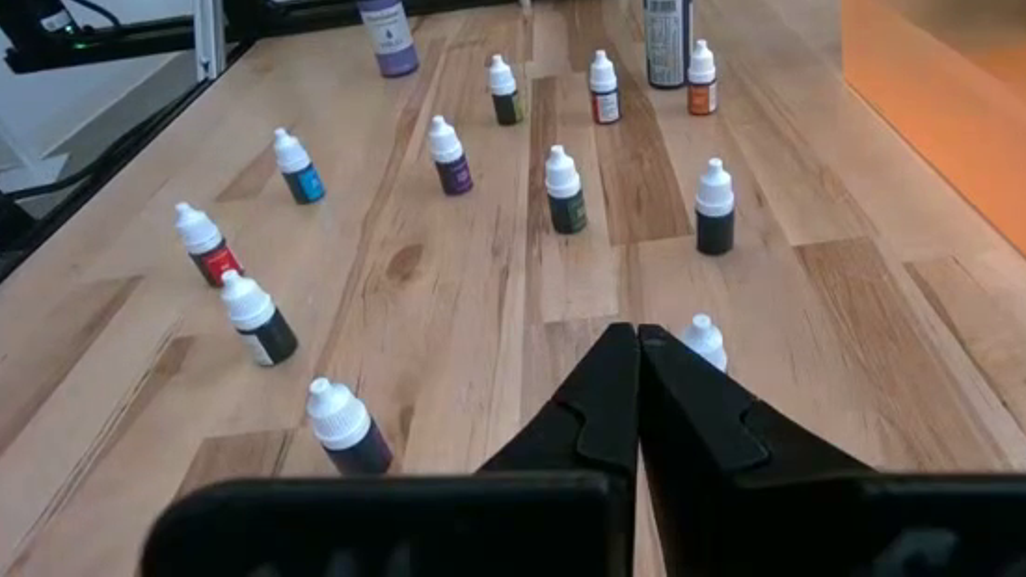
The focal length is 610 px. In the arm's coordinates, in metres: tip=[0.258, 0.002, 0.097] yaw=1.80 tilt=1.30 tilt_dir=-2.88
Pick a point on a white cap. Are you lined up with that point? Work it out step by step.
White cap: at (339, 415)
Where the gripper would land if lowered straight down: below the image
Gap right in the image: about -0.101 m
Gap up in the image: about 0.052 m
Image right, in the arm's axes = (cos(yaw), sin(yaw)) = (cos(1.80), sin(1.80)) = (-0.227, 0.974)
Image up, in the arm's axes = (-sin(yaw), cos(yaw)) = (-0.974, -0.227)
Move = gap right * image right + gap up * image up = -0.101 * (-0.227, 0.974) + 0.052 * (-0.974, -0.227) = (-0.028, -0.110) m
Goal = tip + move = (0.258, 0.002) + (-0.028, -0.110) = (0.230, -0.108) m
Length of the move = sqrt((-0.028)^2 + (-0.110)^2) = 0.114 m
Lined up (within 0.02 m)? 0.114 >= 0.02, so no
